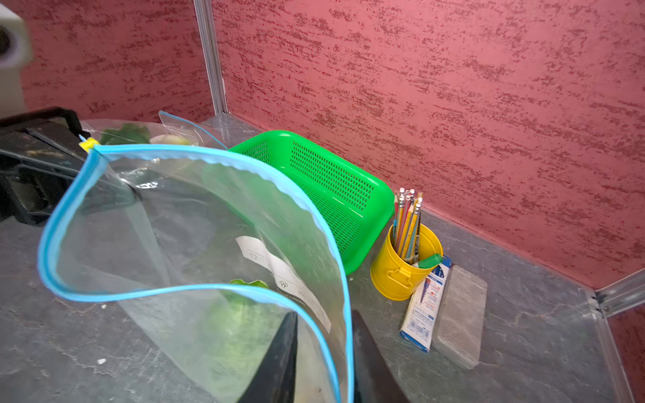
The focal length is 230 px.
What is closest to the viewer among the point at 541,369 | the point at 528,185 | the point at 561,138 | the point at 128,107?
the point at 541,369

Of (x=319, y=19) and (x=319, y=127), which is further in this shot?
(x=319, y=127)

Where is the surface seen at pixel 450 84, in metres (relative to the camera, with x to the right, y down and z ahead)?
(0.268, -0.212, 0.457)

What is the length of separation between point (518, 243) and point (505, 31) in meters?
0.445

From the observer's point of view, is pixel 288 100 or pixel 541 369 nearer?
pixel 541 369

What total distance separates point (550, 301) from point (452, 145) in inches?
14.36

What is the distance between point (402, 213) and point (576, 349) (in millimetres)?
417

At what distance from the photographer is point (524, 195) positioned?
49.4 centimetres

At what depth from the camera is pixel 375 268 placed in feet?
1.446

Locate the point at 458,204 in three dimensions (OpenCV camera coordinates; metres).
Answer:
(0.362, 0.017, 0.583)

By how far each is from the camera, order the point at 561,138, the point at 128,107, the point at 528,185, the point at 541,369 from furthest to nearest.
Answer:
the point at 128,107 > the point at 528,185 > the point at 561,138 > the point at 541,369

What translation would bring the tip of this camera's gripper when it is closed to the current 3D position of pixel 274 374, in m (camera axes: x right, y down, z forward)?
(-0.013, -0.004, -0.031)

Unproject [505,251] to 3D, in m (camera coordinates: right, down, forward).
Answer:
(0.452, 0.122, 0.546)

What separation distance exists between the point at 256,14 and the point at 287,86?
176 millimetres

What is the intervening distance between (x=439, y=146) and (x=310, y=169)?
31.7 centimetres

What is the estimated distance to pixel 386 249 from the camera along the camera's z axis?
0.390 metres

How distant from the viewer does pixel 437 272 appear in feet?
1.526

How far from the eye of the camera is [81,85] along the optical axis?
1.690 ft

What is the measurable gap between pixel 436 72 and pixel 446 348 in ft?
1.557

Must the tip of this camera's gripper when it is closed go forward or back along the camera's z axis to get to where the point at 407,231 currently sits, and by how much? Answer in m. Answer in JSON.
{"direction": "forward", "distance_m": 0.273}

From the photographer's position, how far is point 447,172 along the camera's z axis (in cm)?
55.4

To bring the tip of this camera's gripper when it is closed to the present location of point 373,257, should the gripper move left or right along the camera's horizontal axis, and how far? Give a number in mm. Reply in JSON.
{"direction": "right", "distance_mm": 119}

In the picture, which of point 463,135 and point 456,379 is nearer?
point 456,379

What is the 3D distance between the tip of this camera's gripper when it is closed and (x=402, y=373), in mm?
359

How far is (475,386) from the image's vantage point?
1.167ft

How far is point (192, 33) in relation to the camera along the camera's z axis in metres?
0.673

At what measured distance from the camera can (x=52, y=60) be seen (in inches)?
18.25
